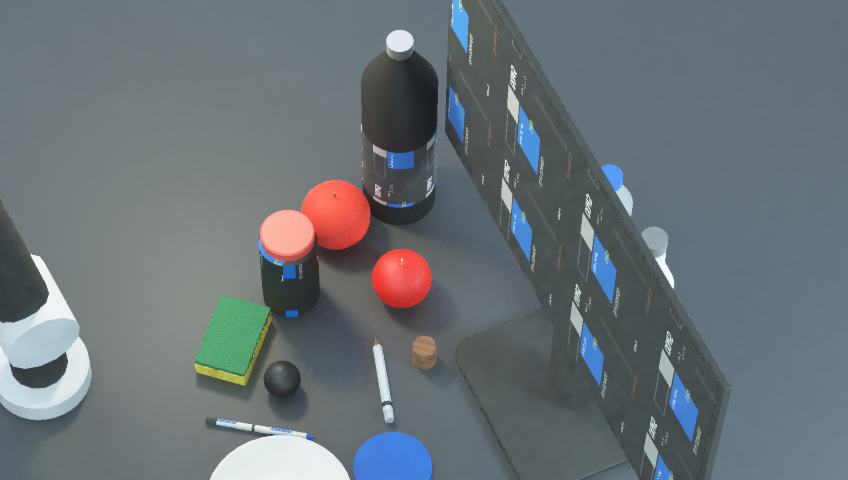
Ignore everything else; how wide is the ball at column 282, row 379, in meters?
0.04 metres
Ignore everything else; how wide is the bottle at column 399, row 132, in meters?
0.08 metres
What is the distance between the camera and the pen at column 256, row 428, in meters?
2.86 metres
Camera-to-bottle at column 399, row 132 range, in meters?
2.85 metres
